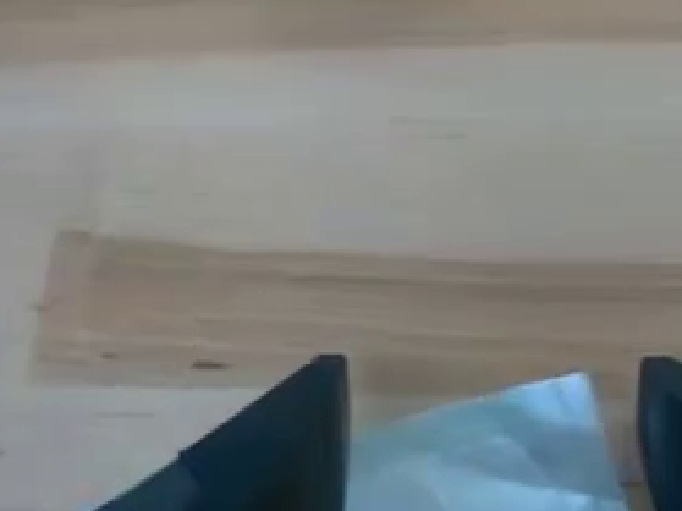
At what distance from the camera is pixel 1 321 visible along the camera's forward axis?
13.5 cm

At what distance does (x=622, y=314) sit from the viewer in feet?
0.365

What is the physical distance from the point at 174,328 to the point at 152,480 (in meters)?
0.059

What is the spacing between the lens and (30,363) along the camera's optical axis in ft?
0.433

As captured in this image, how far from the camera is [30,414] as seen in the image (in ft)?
0.424

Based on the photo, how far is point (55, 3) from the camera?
0.152 metres

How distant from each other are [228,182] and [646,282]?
68 mm

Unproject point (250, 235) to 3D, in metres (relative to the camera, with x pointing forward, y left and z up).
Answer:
(0.129, 0.014, 0.003)

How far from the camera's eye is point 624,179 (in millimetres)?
117

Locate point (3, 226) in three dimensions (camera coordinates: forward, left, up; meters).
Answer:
(0.141, 0.056, 0.005)

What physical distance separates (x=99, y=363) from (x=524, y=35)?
0.086 metres

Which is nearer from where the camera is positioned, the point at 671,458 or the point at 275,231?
the point at 671,458

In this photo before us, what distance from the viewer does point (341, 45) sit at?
0.136m

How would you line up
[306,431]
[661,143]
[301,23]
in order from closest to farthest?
[306,431], [661,143], [301,23]

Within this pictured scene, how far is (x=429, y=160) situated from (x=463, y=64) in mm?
18

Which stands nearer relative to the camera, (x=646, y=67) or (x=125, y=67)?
(x=646, y=67)

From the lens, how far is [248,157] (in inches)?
5.25

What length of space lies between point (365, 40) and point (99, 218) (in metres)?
0.053

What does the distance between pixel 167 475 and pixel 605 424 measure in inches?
2.49

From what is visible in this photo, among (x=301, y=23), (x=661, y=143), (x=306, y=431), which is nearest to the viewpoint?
(x=306, y=431)

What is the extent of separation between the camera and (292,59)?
137mm

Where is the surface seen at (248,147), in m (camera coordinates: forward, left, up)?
(0.134, 0.015, 0.018)

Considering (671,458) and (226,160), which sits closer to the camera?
(671,458)
